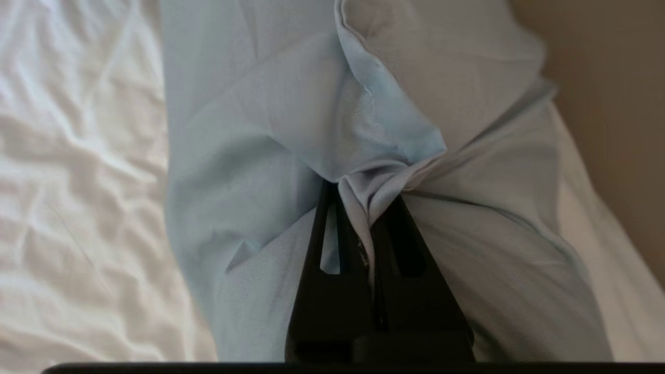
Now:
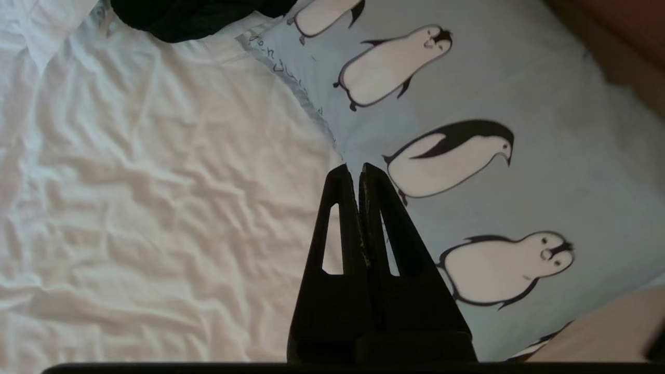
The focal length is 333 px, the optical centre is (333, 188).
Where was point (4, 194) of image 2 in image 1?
out of view
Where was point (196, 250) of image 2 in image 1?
[140, 272]
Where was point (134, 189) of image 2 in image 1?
[75, 175]
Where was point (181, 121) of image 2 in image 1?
[151, 94]
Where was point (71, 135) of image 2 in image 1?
[3, 86]
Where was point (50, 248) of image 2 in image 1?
out of view
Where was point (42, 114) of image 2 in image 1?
out of view
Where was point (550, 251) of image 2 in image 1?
out of view
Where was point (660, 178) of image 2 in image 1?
out of view
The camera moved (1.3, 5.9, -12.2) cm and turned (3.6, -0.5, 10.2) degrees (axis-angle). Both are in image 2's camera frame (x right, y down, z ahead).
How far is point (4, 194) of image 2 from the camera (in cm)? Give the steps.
Match in image 1: out of view, so can't triangulate
Depth ≈ 50.5 cm
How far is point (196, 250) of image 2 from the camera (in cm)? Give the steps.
Match in image 1: (140, 272)
Lens distortion: small
With the camera's turn undone = (140, 272) rotated by (-3.6, 0.5, -10.2) degrees = (160, 328)
Disparity in y = 328 − 250 = 78 px
Pixels from centre = 328 − 188 = 140 px
Depth = (focal length × move down − pixels from centre × move ahead) / disparity = (333 × 5.9 − 140 × (-12.2)) / 78 = (1964.7 − (-1708)) / 78 = 3672.7 / 78 = 47.1 cm
